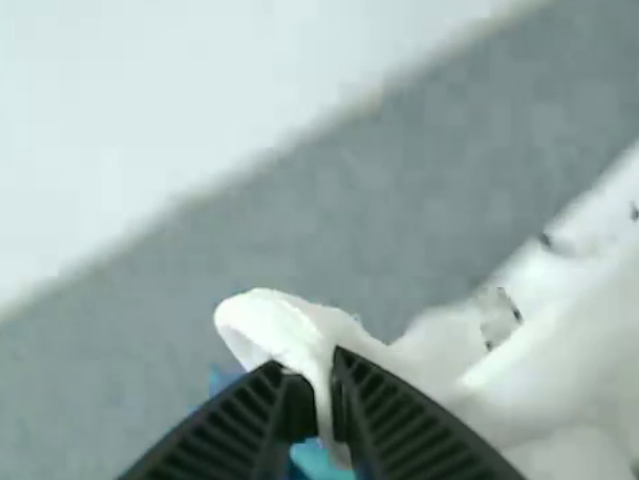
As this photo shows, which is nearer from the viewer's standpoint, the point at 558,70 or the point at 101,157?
the point at 558,70

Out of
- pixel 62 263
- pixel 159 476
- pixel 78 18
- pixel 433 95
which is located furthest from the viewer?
pixel 62 263

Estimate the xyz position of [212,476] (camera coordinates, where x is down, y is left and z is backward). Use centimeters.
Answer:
(3.5, 1.6, -9.2)

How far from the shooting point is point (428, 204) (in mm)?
409

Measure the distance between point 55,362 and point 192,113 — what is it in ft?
0.704

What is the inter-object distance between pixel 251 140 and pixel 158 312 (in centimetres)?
15.4

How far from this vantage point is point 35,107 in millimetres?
440

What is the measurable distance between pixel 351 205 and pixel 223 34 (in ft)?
0.497

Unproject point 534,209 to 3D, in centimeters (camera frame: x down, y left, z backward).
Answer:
(-1.9, -13.5, -37.5)

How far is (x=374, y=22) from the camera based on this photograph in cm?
46.9

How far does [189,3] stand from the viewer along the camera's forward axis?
1.384 feet

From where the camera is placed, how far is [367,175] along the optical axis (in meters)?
0.442

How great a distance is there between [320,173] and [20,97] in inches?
8.27

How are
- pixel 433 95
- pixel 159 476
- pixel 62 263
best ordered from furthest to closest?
pixel 62 263 → pixel 433 95 → pixel 159 476

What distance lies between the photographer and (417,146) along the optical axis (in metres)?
0.437

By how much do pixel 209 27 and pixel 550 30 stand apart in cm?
24.4

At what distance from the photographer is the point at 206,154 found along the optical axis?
19.69 inches

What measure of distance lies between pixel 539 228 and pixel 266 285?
0.188m

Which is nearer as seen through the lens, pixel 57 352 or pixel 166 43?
pixel 166 43

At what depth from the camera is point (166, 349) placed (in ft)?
1.434

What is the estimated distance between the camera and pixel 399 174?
0.431m

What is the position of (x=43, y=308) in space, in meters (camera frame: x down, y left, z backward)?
(0.055, 0.223, -0.509)

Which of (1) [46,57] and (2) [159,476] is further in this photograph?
(1) [46,57]
